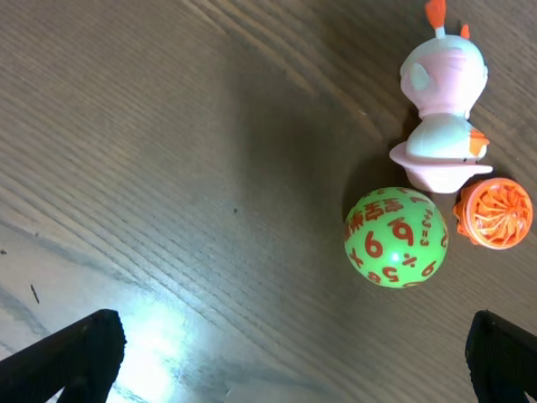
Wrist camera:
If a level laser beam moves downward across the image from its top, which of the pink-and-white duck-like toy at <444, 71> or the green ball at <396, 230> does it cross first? the pink-and-white duck-like toy
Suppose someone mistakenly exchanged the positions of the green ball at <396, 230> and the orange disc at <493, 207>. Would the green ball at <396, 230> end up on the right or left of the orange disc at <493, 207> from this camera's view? right
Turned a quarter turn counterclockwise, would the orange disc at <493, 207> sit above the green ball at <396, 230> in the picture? yes
